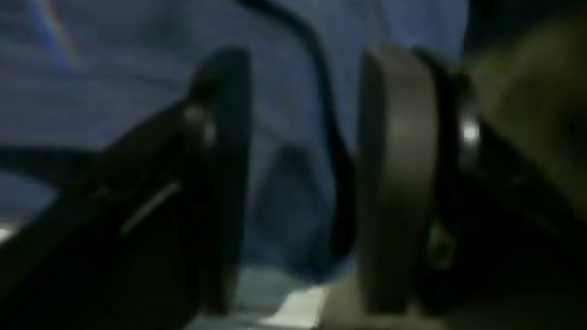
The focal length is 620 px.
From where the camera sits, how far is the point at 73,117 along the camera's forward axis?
187 millimetres

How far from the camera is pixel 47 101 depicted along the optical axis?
0.18 metres

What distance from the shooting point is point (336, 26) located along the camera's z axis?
0.768 ft

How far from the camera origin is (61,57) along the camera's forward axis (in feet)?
0.61

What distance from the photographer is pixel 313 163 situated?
0.22 meters

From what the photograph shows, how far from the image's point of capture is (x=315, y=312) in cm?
22.5

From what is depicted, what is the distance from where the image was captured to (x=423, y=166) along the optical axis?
0.277 ft

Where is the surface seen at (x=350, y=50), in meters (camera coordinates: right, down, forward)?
(0.022, -0.044, 0.236)

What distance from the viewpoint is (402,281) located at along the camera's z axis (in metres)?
0.09

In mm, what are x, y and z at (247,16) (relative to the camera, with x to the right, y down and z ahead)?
(-16, -52, 217)

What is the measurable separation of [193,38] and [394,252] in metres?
0.14

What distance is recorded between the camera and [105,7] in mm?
196

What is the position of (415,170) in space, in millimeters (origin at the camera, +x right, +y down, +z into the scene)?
(17, 1, 85)
